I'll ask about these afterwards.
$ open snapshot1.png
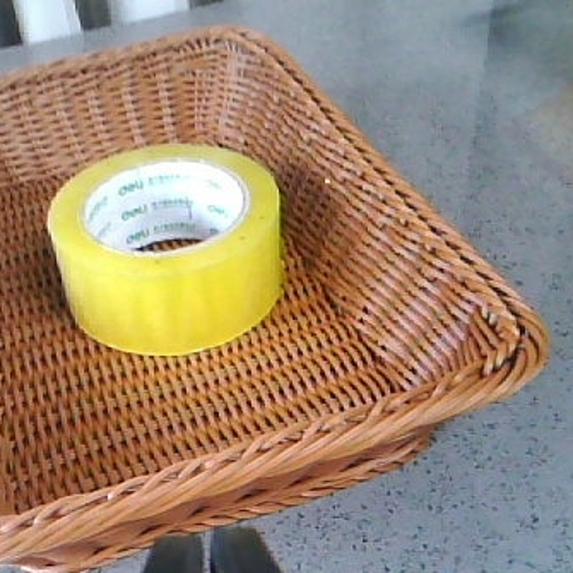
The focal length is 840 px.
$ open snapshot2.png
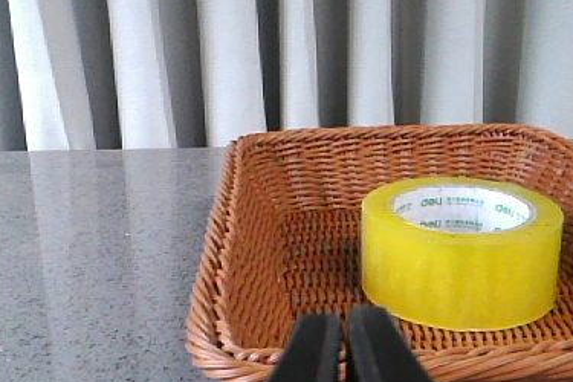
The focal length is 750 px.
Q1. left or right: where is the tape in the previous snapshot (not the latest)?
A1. Left.

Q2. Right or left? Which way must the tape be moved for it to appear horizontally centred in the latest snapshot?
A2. Left.

